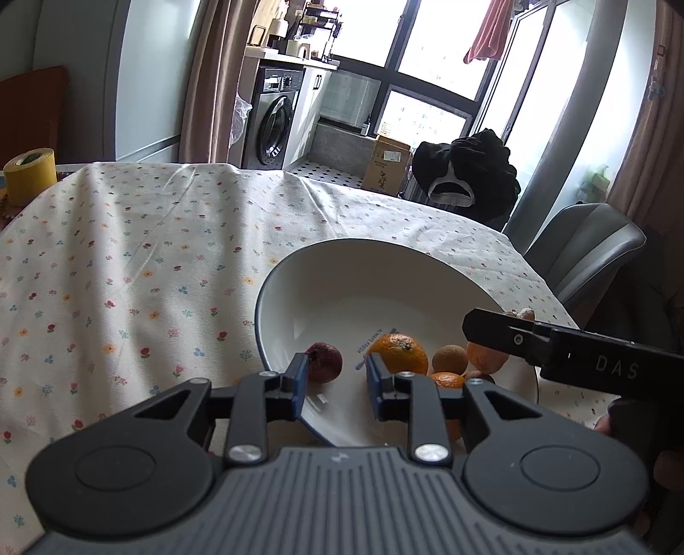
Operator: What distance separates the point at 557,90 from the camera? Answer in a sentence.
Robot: From the lens, the point at 557,90 is about 41.1 inches away.
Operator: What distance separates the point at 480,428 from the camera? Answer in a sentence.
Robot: From the lens, the point at 480,428 is about 2.7 inches away.
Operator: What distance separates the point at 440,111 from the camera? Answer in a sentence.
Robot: From the lens, the point at 440,111 is about 91.3 inches away.
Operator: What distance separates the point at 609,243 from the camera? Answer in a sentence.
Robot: From the lens, the point at 609,243 is about 29.1 inches away.
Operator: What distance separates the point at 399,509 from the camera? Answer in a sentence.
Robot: From the lens, the point at 399,509 is about 1.7 inches away.
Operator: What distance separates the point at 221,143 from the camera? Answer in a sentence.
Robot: From the lens, the point at 221,143 is about 43.4 inches away.
